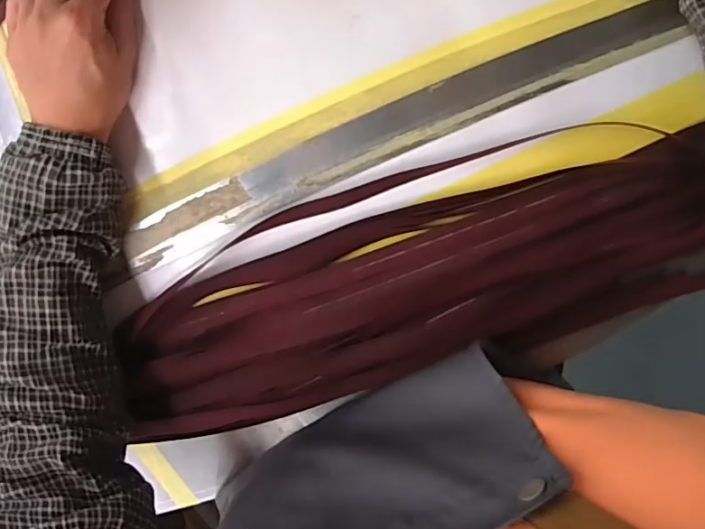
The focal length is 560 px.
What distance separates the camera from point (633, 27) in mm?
350

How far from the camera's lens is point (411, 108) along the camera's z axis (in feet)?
1.192

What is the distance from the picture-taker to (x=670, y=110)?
368mm

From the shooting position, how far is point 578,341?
43.2 cm

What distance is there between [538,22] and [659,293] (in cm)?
25.1

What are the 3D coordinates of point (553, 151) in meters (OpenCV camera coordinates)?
(0.147, -0.082, 0.380)

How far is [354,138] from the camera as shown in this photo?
1.220 feet

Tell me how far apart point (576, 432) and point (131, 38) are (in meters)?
0.357

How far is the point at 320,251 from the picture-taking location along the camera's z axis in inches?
15.33

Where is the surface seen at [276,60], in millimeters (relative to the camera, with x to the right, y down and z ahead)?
(-53, -134, 349)

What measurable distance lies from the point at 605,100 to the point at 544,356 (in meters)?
0.212

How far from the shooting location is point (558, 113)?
14.73 inches

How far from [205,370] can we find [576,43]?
0.361 m

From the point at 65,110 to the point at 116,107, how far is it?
38mm

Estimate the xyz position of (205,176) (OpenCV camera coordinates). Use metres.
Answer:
(-0.104, -0.059, 0.376)

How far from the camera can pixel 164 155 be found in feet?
1.213

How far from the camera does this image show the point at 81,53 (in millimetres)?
289

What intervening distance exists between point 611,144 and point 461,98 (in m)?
0.124
